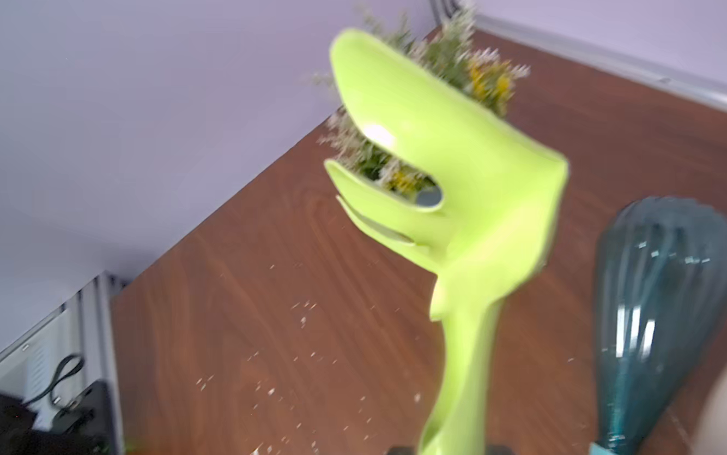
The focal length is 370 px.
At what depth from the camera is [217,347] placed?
0.469 m

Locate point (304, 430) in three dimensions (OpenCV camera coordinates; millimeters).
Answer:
(-53, 182, 354)

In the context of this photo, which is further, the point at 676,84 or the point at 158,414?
the point at 158,414

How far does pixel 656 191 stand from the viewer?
0.321 metres

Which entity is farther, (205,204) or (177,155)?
(205,204)

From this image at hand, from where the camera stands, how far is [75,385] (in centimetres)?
53.2

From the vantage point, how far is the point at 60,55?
51.7 centimetres

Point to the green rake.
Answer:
[458, 183]

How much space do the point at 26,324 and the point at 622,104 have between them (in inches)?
35.16

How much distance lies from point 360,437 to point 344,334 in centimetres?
10.0

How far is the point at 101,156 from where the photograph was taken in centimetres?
58.2

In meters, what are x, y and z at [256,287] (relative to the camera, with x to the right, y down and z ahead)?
(-0.131, 0.074, 0.499)

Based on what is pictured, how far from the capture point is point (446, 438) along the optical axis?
71 mm

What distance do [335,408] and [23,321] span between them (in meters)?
0.561

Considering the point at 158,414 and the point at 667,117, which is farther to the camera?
the point at 158,414

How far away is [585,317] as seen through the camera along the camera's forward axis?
0.288m

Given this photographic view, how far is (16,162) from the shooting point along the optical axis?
54.8 centimetres

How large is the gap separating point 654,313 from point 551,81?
36.5cm
